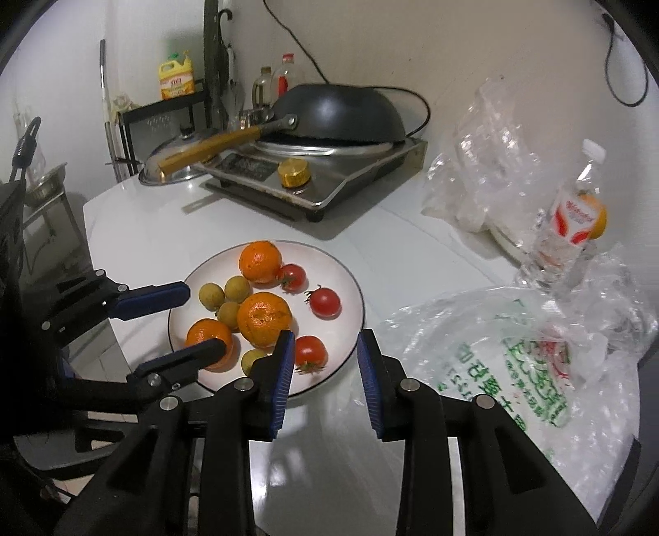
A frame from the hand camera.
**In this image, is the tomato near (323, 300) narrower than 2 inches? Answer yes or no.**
Yes.

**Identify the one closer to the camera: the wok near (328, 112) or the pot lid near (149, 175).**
Going with the wok.

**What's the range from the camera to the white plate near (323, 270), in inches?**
I'd say 10.2 inches.

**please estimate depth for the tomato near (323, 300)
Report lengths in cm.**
I'd estimate 22.4 centimetres.

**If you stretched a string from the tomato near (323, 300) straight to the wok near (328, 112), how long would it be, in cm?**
Around 33.7 centimetres, point to point.

